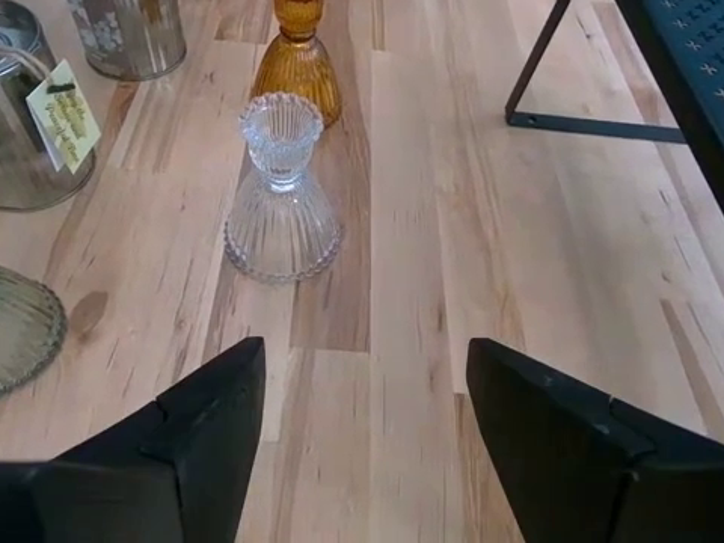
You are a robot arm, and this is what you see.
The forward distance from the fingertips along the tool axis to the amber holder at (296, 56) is 26.7cm.
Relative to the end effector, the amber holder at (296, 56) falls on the left.
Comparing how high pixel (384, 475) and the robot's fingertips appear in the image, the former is lower.
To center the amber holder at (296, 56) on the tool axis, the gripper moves 3.2cm left and 7.8cm up.
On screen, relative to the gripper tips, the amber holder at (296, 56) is higher.
